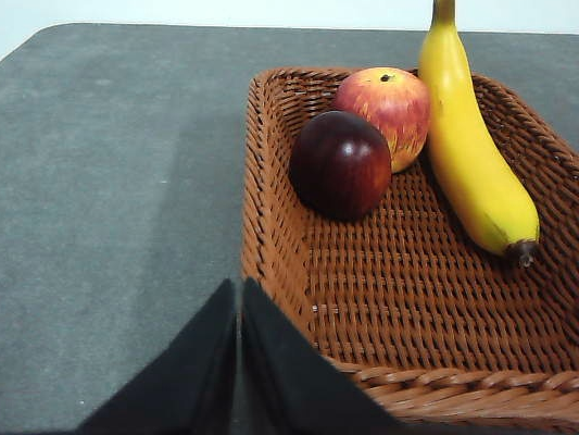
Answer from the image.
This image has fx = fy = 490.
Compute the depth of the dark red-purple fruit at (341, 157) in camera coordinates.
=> 292 millimetres
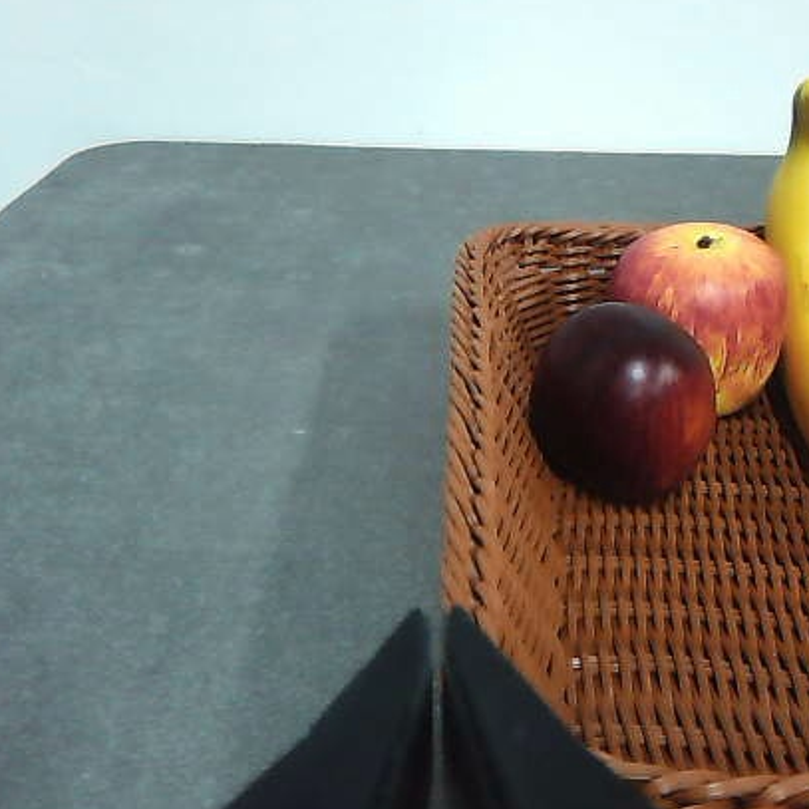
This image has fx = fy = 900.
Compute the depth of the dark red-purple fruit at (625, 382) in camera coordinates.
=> 292 millimetres
